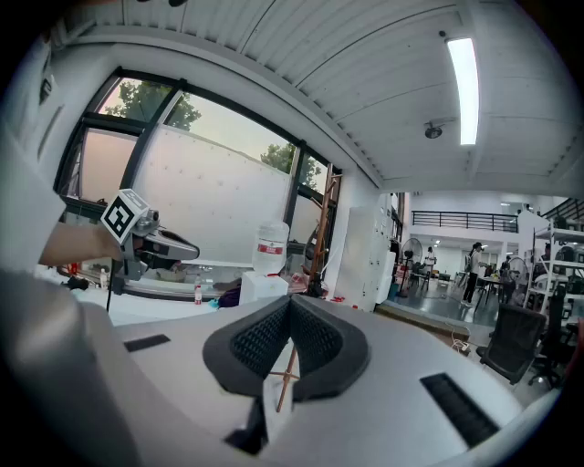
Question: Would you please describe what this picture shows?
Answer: A fisheye view over a gripper with black fingers shows a bright indoor workspace with large windows, a water bottle on a dispenser, a hand-held device with a black-and-white marker at the left, and people and chairs in the background.

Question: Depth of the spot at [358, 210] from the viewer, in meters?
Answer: 1.9

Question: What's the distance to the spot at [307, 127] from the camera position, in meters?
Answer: 1.5

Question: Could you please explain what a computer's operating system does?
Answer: An operating system manages a computer's hardware and lets other programs run on it.

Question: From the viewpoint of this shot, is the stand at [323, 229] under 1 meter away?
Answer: yes

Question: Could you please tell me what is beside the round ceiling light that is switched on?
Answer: The lit ceiling light is long and straight, not round.

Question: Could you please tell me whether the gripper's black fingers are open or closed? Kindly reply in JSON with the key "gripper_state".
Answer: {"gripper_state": "closed"}

